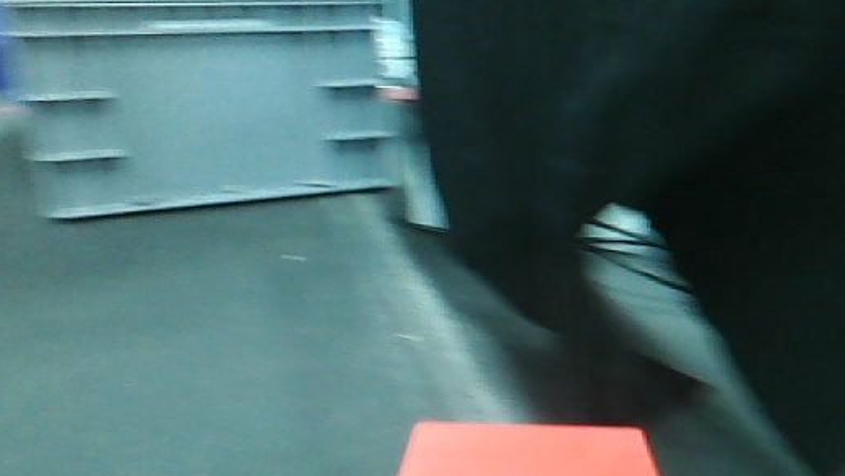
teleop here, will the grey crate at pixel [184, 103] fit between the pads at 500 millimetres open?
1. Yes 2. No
1
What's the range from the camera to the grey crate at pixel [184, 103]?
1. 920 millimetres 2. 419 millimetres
1
